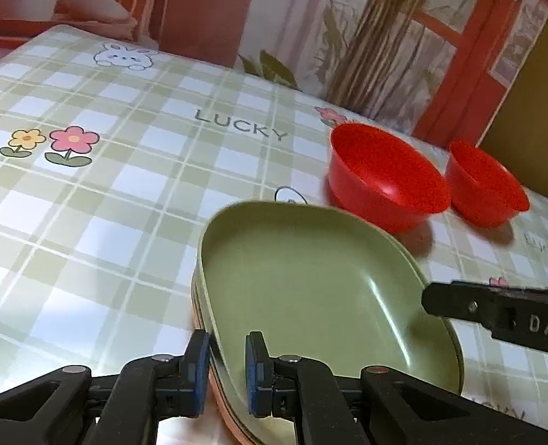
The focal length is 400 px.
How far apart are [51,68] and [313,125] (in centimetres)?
28.7

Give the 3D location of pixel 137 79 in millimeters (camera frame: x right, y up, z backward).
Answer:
(-138, 150, -382)

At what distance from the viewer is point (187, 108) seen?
1.206ft

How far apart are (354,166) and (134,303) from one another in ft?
0.75

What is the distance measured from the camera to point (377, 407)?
78mm

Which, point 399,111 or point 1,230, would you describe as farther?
point 399,111

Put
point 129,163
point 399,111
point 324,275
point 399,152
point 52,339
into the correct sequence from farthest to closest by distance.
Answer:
point 399,111 > point 399,152 > point 129,163 > point 324,275 > point 52,339

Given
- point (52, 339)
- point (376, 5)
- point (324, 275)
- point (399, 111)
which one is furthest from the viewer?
point (399, 111)

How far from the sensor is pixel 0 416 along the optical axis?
0.06 m

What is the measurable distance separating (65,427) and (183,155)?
0.872 feet

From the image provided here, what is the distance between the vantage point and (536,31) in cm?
41.3

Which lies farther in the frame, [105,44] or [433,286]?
[105,44]

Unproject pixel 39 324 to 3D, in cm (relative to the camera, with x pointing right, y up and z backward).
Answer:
(-11.5, -5.0, -17.1)

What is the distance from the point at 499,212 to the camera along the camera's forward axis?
368mm

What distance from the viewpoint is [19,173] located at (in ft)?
0.78

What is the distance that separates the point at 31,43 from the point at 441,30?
0.51 m

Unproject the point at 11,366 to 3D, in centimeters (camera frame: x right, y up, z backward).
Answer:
(-12.0, -6.7, -14.9)

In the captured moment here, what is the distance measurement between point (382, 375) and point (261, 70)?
1.653ft

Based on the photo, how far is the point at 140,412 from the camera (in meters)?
0.07

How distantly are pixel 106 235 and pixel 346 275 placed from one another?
0.473ft

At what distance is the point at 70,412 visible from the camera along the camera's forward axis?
0.07m

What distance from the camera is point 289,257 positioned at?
222 millimetres

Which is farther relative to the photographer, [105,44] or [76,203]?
[105,44]
